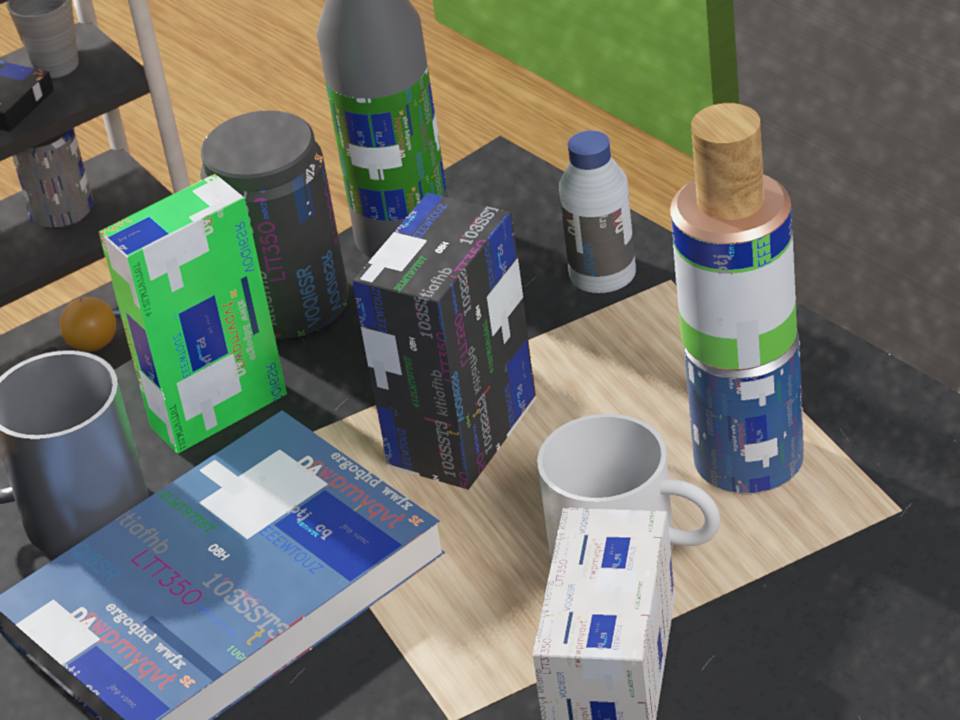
the jar at (284, 215) distance to camera: 1.79 m.
which nearer the can at (747, 423) or point (355, 209): The can at (747, 423).
camera range to the cylinder at (728, 161): 1.53 m.
the box at (605, 616) depth from viewpoint: 1.51 m.
